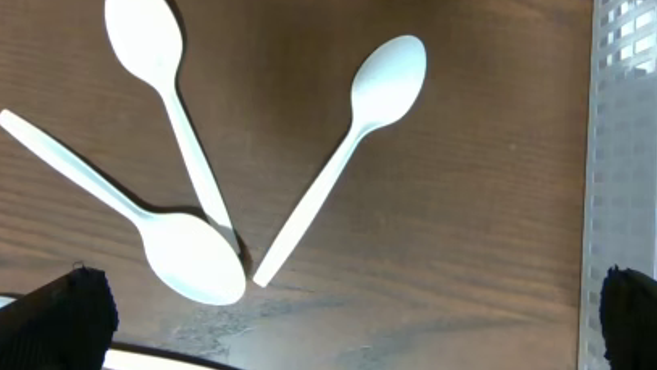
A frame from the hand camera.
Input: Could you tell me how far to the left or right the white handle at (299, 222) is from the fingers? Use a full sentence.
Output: Laterally, the white handle at (299, 222) lies away from the gripper tips by 0.029 meters to the left.
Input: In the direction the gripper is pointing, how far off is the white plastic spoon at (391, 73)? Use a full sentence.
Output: Along where the gripper points, the separation between its tips and the white plastic spoon at (391, 73) is 0.220 meters.
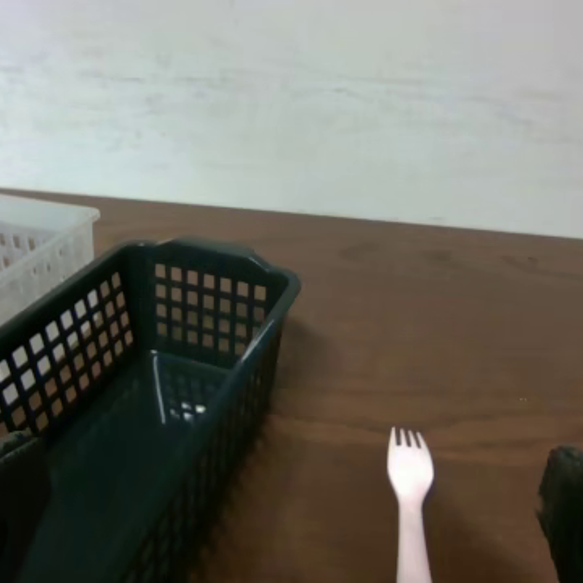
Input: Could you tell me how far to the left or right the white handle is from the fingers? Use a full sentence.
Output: Laterally, the white handle lies away from the gripper tips by 0.062 meters to the right.
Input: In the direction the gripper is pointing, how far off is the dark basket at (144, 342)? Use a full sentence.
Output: Along where the gripper points, the separation between its tips and the dark basket is 0.250 meters.
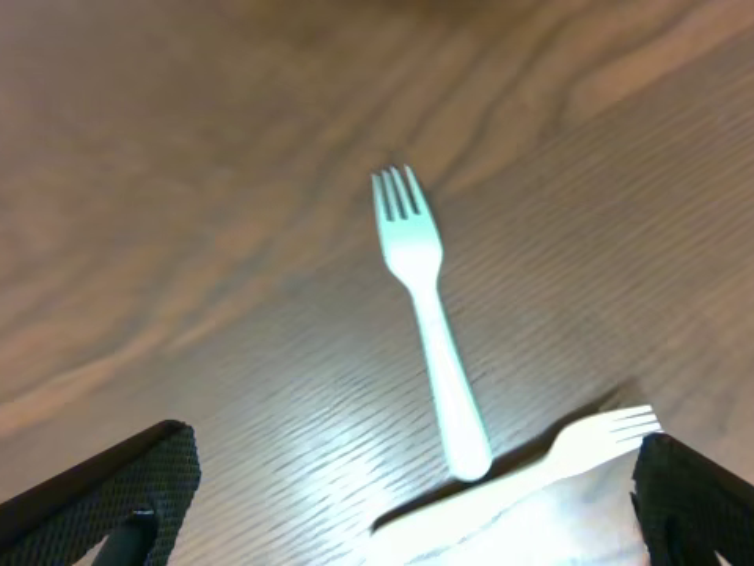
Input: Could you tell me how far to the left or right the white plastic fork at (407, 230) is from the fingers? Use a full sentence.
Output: Laterally, the white plastic fork at (407, 230) lies away from the gripper tips by 0.003 meters to the left.
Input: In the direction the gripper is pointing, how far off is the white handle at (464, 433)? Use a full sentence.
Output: Along where the gripper points, the separation between its tips and the white handle at (464, 433) is 0.126 meters.
